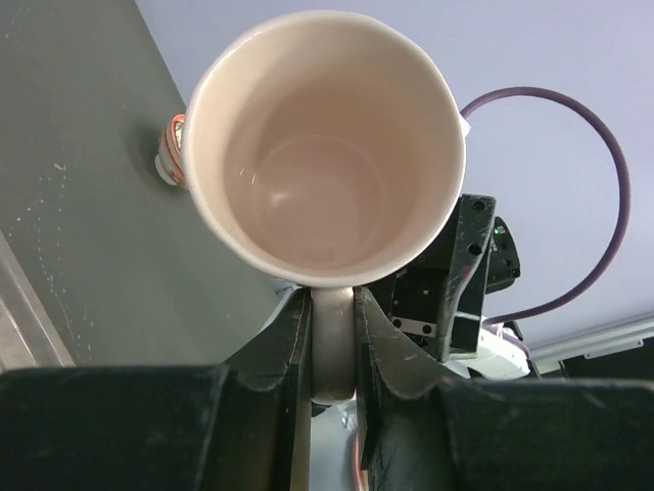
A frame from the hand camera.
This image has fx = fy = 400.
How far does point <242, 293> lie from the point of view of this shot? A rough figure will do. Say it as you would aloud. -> Sixty-six centimetres
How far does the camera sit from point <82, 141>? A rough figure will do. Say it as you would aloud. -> Forty-five centimetres
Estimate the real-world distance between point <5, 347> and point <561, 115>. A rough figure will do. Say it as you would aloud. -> Seventy-eight centimetres
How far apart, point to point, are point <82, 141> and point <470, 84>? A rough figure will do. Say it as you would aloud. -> Fifty-eight centimetres
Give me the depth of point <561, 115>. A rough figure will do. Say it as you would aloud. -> Sixty-five centimetres
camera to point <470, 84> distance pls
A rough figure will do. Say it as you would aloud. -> Sixty-six centimetres
